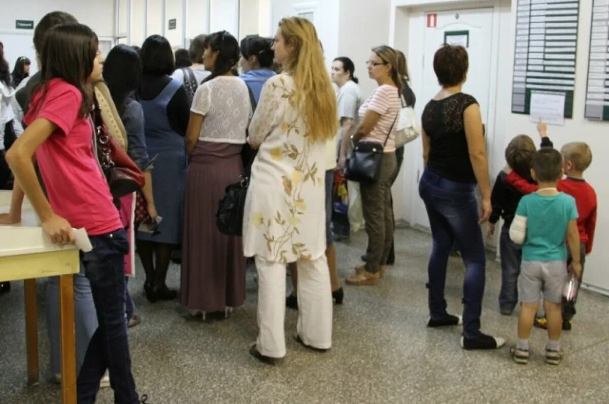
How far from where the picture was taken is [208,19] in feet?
26.1

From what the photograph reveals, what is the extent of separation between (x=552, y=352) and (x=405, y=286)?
1284 mm

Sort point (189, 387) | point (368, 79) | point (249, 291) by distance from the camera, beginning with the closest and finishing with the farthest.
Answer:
point (189, 387)
point (249, 291)
point (368, 79)

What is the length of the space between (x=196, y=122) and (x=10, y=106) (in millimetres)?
1892

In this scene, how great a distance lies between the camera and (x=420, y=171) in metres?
6.02

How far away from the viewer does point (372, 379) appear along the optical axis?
3121mm

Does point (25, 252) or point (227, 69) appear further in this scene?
point (227, 69)

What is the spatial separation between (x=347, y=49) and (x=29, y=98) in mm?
3689

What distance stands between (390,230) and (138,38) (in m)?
6.53

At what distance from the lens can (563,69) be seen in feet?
14.7

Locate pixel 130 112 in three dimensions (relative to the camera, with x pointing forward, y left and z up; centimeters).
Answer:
(338, 79, 41)

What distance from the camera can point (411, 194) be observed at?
615 cm

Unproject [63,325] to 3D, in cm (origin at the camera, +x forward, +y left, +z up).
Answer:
(233, 76, -39)

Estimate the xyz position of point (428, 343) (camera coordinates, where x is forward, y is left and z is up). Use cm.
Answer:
(354, -59, -68)

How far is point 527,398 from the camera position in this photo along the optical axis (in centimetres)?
298

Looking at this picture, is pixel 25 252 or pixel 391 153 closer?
pixel 25 252

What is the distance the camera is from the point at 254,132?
3.16m

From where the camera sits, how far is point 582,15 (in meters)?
4.31

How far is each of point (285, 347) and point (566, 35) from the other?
8.40ft

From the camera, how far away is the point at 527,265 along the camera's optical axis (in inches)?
129

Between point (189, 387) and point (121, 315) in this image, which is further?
point (189, 387)

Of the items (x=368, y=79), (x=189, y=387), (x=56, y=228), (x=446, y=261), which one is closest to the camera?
(x=56, y=228)

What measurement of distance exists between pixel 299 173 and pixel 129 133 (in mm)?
851
